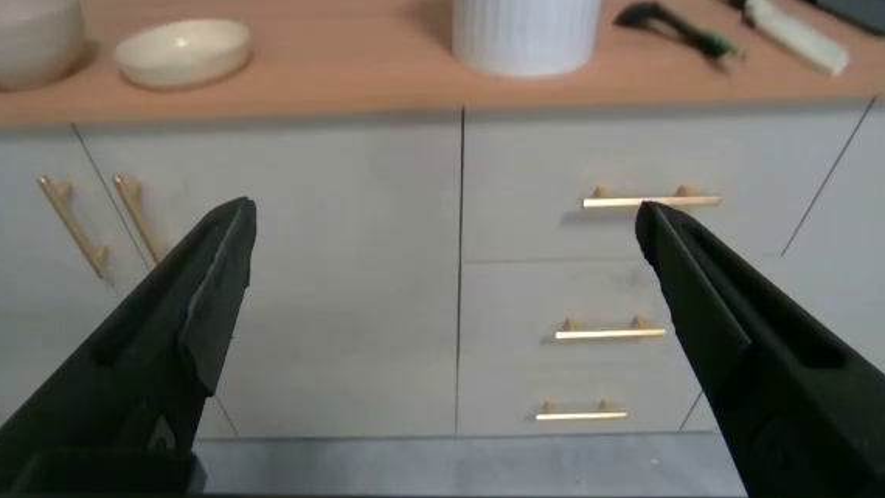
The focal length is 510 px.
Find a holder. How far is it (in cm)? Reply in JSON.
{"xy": [530, 6], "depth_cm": 42.3}
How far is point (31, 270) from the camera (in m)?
0.629
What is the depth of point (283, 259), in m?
0.603
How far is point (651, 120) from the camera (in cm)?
48.1
